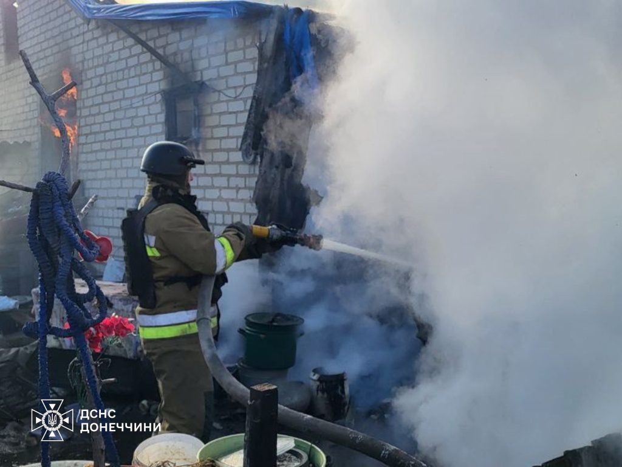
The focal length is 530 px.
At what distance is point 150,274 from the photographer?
3395mm

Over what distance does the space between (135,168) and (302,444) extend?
7.00 m

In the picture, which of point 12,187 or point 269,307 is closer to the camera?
point 12,187

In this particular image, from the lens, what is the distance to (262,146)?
250 inches

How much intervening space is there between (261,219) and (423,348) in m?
2.47

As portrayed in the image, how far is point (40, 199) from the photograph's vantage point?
1799 mm

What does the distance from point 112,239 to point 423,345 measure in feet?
19.3

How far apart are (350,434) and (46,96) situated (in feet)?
5.39

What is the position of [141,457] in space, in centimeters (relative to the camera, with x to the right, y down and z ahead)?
(-77, 102, 239)

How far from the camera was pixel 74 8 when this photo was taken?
30.2 feet

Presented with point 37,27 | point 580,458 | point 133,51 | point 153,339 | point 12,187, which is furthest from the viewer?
point 37,27

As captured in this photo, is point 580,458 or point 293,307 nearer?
point 580,458

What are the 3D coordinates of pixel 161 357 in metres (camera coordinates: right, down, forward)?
(-0.98, 0.82, 3.45)

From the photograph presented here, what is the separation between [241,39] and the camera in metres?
6.52

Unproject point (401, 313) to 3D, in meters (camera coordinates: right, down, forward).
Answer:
(0.93, 0.82, 5.41)

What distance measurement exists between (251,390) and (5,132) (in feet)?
41.0

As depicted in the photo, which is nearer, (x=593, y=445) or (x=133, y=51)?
(x=593, y=445)

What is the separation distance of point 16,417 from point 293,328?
9.06 ft

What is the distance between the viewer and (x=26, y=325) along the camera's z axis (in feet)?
6.55

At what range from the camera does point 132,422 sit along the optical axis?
4.94 meters

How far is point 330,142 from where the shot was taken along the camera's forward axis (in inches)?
227

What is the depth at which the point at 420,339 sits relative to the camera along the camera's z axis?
514 centimetres

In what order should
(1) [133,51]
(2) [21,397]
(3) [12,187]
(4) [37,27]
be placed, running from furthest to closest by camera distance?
(4) [37,27], (1) [133,51], (2) [21,397], (3) [12,187]
